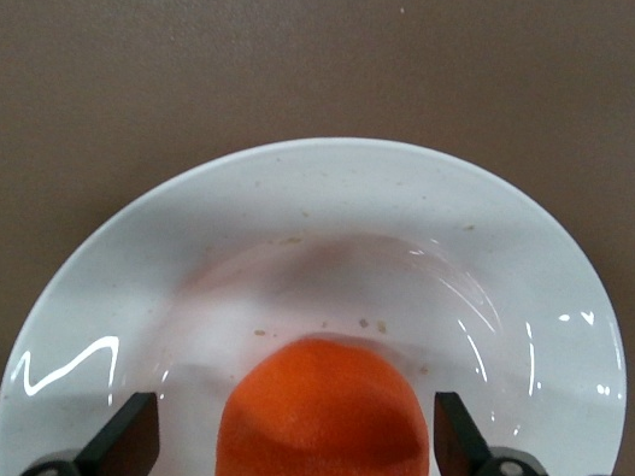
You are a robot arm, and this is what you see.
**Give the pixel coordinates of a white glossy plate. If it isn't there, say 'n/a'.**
column 334, row 210

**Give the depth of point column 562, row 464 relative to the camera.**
Approximately 19.1 cm

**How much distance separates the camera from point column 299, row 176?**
Approximately 14.7 cm

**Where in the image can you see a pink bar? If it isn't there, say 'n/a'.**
n/a

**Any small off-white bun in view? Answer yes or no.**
No

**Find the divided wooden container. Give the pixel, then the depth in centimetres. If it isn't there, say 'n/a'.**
n/a

